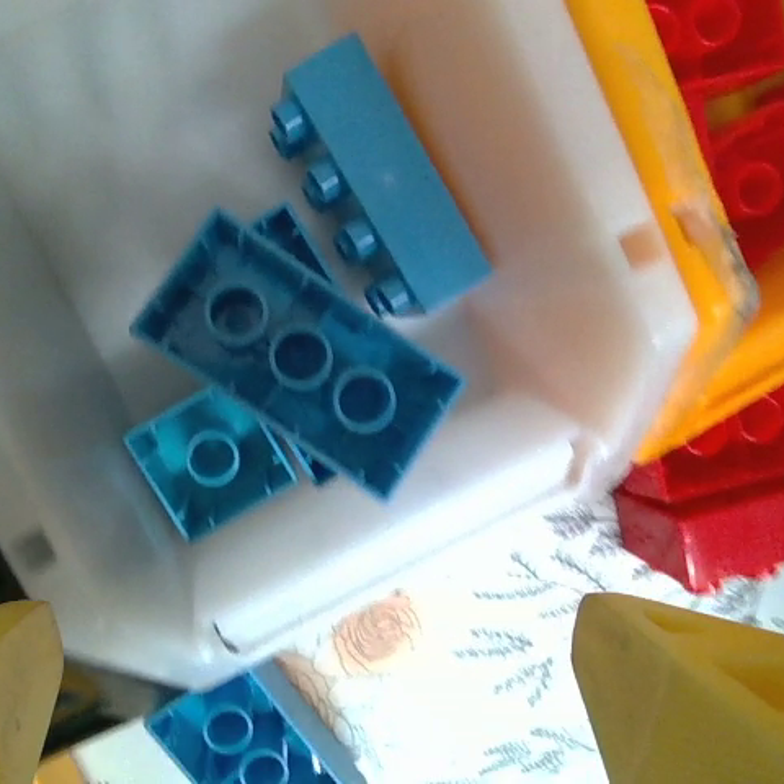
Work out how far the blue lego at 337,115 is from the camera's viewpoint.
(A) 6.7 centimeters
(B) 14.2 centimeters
(B) 14.2 centimeters
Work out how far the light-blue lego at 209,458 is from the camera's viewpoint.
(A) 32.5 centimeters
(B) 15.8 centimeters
(B) 15.8 centimeters
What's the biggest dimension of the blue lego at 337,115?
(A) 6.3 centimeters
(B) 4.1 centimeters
(A) 6.3 centimeters
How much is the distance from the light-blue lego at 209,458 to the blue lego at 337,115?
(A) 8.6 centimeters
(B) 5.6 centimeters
(A) 8.6 centimeters
